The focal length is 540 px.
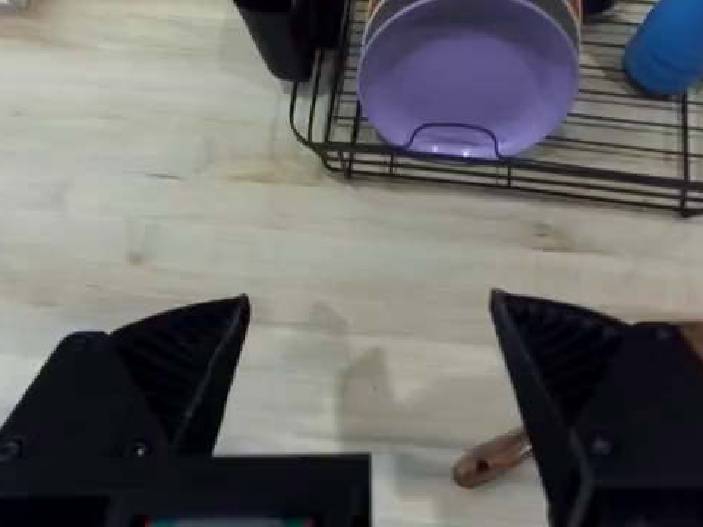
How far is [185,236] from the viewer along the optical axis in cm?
50.8

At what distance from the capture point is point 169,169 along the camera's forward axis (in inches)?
20.72

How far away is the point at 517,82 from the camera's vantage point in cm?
43.5

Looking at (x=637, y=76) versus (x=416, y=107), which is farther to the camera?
(x=637, y=76)

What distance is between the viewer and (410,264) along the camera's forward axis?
48.9cm

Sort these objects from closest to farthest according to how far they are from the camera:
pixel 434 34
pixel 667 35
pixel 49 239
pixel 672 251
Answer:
pixel 434 34 → pixel 667 35 → pixel 672 251 → pixel 49 239

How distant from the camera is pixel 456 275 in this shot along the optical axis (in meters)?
0.484

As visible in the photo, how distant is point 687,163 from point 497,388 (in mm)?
282

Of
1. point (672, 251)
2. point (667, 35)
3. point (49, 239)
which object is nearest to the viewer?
point (667, 35)

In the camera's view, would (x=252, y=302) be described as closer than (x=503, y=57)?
No

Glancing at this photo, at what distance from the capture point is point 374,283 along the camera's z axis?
0.487m

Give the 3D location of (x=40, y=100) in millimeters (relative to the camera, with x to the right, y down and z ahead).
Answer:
(-319, -168, 553)

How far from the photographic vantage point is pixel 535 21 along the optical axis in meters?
0.377

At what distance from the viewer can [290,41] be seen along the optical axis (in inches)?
17.18

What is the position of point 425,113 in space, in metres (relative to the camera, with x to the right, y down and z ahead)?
(0.065, -0.133, 0.469)

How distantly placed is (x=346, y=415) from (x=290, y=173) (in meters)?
0.231

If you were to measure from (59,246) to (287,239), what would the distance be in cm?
21.8

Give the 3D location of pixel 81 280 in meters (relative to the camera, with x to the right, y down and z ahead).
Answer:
(-0.251, 0.016, 0.503)

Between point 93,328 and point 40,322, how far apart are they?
0.050 m

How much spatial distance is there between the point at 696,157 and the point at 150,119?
1.747ft

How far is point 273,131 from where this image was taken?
53.0cm

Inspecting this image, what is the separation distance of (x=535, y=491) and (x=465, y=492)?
57 mm

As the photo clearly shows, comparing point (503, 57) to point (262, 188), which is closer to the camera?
point (503, 57)
